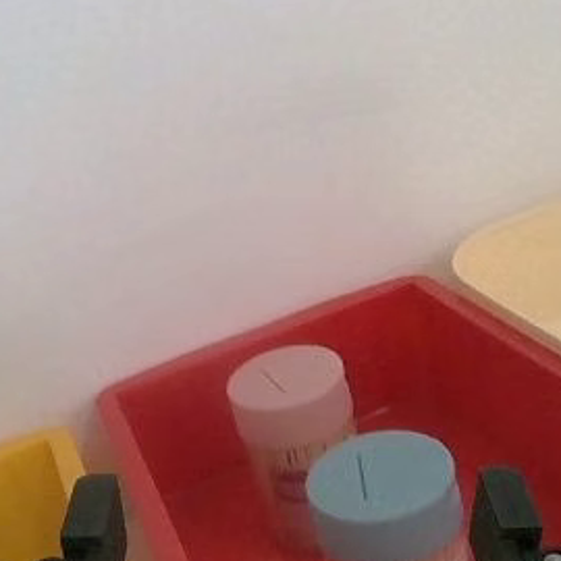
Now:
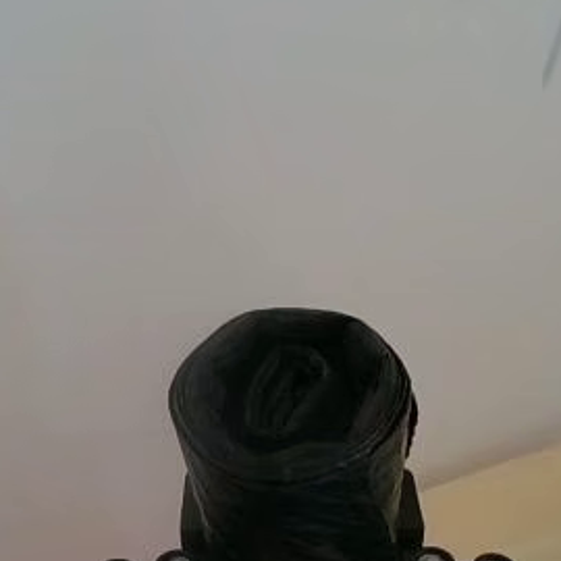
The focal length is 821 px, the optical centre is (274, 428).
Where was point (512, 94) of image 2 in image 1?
out of view
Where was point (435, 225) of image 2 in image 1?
out of view
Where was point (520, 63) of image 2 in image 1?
out of view
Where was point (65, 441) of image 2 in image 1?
[186, 128]
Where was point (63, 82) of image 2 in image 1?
out of view
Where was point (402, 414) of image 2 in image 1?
moved
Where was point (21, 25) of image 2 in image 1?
out of view
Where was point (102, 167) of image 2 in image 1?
out of view
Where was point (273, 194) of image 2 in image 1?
out of view
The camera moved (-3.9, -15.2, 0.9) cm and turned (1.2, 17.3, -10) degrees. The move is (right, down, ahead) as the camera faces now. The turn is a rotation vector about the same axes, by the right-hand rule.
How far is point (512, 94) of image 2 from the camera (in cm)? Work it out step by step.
In image 1: out of view, so can't triangulate
Depth ≈ 40.3 cm
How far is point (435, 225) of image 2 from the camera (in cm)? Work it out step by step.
In image 1: out of view, so can't triangulate
Depth ≈ 41.8 cm
